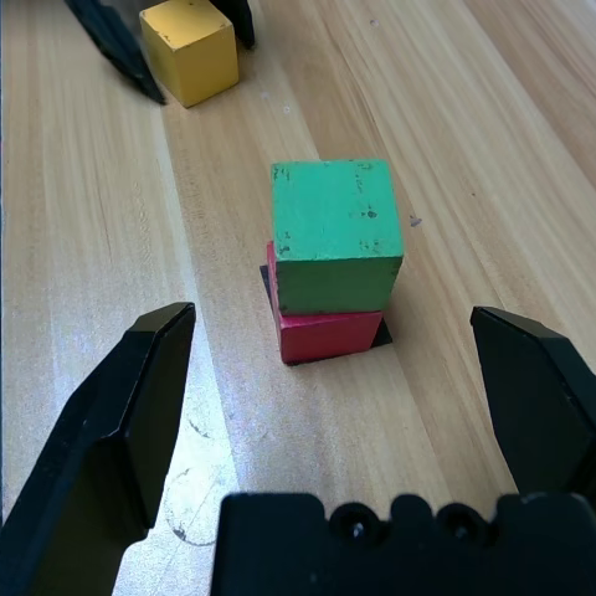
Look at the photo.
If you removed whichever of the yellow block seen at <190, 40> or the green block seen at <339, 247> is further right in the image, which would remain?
the yellow block
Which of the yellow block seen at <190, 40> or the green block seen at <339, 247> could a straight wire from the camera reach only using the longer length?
the yellow block
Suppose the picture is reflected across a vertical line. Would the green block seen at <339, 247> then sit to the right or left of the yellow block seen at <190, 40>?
left
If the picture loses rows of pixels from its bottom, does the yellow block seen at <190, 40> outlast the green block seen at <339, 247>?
yes
